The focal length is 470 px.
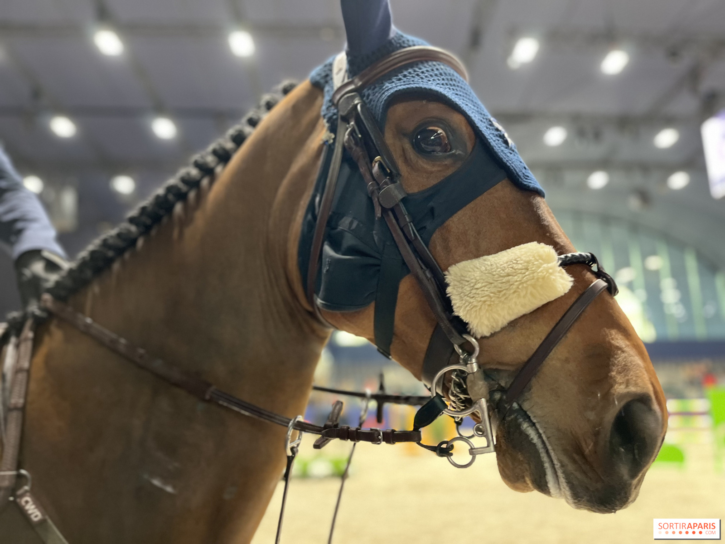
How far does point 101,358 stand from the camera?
1.17 metres

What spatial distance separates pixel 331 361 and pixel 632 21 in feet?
44.2

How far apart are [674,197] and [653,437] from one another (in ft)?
67.3

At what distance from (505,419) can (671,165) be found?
16.8m

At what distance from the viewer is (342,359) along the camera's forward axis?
18094 millimetres

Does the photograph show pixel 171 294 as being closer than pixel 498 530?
Yes

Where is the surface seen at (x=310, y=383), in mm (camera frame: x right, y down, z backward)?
(-137, 291, -1242)

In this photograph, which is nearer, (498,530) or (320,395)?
(498,530)

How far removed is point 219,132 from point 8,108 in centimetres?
405

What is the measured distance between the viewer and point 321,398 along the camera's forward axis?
1252 cm

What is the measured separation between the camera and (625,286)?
20641mm

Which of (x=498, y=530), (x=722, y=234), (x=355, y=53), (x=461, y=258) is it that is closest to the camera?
(x=461, y=258)

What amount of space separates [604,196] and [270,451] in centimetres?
1990

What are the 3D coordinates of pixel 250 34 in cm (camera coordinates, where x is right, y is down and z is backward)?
(-171, -362, -725)

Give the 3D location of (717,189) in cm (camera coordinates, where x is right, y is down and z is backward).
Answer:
(463, -107, -620)

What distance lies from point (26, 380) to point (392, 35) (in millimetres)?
1209

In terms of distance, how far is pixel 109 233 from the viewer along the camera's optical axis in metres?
1.28

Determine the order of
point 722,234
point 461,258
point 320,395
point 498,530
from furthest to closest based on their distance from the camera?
point 722,234, point 320,395, point 498,530, point 461,258

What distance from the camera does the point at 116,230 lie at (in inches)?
50.3

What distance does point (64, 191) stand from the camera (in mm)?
9914

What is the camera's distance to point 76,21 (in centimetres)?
713

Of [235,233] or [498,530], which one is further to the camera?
[498,530]

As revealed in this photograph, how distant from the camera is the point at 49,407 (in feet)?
3.71
